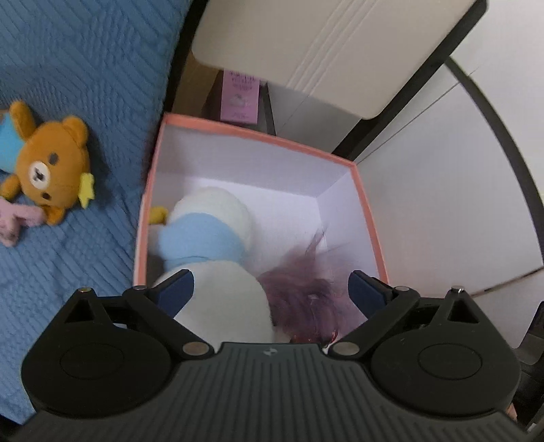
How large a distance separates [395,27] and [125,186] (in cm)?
41.6

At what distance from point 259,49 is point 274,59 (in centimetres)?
2.3

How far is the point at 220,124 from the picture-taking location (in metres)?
0.296

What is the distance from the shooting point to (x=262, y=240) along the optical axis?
395 mm

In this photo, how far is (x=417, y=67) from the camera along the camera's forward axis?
10.72 inches

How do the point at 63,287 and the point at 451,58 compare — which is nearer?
the point at 63,287

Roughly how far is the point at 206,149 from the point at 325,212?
235 mm

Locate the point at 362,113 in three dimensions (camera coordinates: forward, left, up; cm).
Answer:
(35.1, -13.6, 15.9)

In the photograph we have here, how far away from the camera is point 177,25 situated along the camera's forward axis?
0.161 meters

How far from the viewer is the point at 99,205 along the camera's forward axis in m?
0.290

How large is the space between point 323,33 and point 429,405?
0.316 meters

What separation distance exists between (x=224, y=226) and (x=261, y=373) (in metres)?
0.205

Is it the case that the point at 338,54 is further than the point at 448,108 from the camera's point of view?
No

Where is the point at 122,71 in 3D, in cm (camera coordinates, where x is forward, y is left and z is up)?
(18.1, 14.4, 13.9)

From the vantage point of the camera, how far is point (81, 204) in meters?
0.274

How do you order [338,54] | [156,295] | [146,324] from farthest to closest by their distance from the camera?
[338,54] > [156,295] > [146,324]

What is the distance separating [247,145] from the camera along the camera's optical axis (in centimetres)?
33.4

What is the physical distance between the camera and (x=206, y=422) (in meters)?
0.036

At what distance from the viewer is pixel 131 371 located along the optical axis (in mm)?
46

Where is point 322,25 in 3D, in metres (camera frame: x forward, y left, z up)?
(0.220, -0.054, 0.213)

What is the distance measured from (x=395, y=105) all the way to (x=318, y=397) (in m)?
0.396

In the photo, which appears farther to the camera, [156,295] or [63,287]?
[63,287]

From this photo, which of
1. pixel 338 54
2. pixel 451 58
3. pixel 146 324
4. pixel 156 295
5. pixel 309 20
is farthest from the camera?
pixel 451 58
